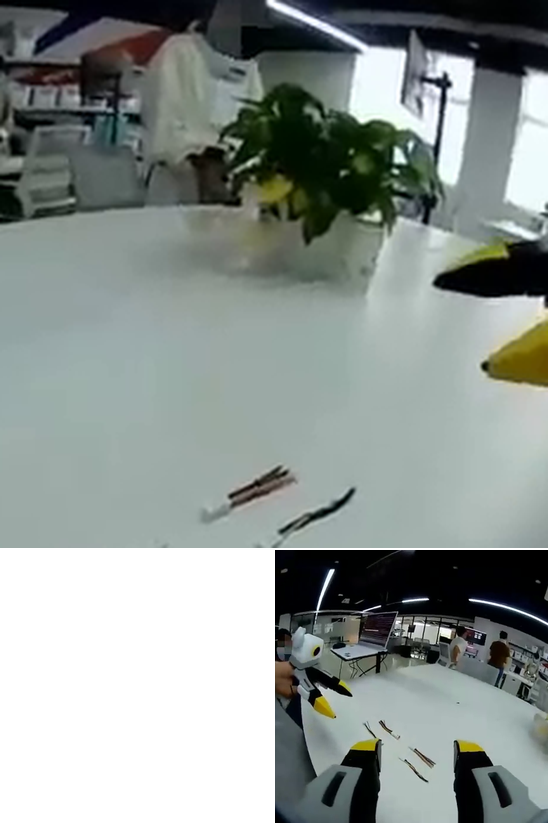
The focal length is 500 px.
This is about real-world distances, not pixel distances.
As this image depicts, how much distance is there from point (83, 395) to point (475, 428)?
1.251ft

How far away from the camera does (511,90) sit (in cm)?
496.9

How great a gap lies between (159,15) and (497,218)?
4.717 metres

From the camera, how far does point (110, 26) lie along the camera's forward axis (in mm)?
5797

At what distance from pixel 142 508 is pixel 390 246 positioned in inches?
46.41

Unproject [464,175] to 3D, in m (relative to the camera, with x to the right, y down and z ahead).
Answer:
(2.139, -1.193, 5.317)

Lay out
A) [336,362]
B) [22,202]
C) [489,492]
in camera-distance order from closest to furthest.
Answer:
[489,492]
[336,362]
[22,202]

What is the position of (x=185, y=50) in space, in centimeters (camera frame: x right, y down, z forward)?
(-28.0, -80.4, 162.2)

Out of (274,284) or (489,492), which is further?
(274,284)

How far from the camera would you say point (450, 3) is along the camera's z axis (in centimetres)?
445.8

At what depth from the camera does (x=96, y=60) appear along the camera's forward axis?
4222 millimetres

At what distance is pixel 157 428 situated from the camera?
0.374m

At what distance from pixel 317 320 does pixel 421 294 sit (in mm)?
334

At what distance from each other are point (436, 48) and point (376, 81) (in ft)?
2.964

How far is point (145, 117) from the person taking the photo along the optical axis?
1.675m

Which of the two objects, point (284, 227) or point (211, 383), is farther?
point (284, 227)

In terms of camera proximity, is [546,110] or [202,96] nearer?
[202,96]

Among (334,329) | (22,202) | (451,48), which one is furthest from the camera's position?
(451,48)

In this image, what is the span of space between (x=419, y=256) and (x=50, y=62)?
5752 mm

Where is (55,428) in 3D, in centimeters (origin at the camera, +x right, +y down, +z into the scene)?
(-17.2, 11.7, 35.1)

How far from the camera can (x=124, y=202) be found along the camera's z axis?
3.077 m

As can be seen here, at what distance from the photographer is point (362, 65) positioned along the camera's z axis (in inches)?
238.00

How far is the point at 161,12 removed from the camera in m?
5.738
